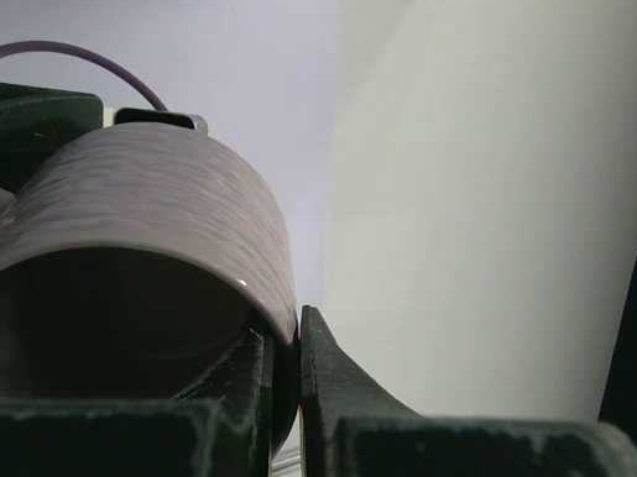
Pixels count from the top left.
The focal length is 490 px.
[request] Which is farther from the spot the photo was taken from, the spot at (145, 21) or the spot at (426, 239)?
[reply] the spot at (426, 239)
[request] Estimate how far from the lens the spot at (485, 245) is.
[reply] 45.7 inches
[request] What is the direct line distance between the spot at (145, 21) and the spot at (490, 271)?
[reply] 36.4 inches
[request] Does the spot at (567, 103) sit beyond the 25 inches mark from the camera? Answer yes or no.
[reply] yes
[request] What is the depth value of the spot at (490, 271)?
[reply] 47.0 inches
